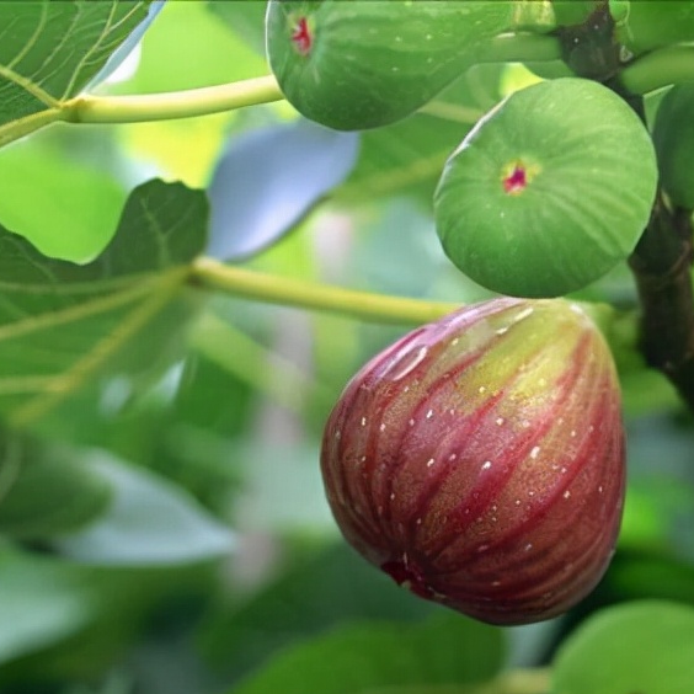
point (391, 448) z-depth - 29.8 cm
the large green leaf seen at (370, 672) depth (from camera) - 42.2 cm
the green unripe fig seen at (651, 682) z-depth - 36.0 cm
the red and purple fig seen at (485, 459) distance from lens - 29.5 cm
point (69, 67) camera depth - 30.2 cm
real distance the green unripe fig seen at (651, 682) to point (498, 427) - 8.2 cm
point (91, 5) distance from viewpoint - 29.1 cm
